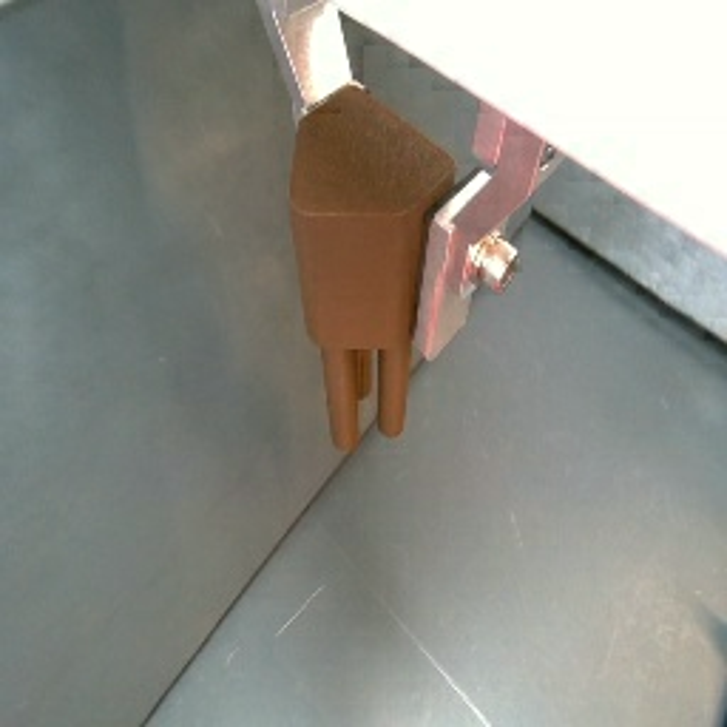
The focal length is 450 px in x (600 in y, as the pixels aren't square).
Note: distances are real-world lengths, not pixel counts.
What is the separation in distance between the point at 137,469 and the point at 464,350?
20.5 cm

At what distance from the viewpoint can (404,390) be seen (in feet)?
0.54

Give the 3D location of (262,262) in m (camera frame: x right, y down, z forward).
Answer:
(-0.047, -0.040, 0.225)

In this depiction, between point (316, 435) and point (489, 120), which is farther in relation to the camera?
point (316, 435)

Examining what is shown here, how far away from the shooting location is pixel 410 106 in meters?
0.26

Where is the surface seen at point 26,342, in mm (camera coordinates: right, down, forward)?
(-128, -7, 171)

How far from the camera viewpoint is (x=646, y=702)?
0.708 ft

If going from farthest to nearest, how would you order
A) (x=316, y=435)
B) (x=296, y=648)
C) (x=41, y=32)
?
(x=316, y=435), (x=296, y=648), (x=41, y=32)

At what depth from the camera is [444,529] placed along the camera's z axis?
250 mm

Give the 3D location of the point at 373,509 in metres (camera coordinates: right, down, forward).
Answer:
(0.011, 0.061, 0.254)

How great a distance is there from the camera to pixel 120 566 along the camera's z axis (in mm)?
194

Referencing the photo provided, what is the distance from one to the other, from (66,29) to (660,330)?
1.204 feet

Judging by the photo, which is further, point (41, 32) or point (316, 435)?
point (316, 435)

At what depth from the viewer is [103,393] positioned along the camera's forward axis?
0.19 meters

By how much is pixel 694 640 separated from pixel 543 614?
3.03 inches

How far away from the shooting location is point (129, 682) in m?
0.20

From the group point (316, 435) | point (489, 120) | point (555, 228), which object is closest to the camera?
point (489, 120)

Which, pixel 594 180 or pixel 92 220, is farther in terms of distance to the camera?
pixel 594 180

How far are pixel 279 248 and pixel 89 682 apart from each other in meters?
0.17

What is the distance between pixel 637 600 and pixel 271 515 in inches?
7.82

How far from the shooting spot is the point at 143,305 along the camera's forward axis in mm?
194

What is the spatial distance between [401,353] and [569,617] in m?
0.16

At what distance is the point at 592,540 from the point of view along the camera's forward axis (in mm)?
249
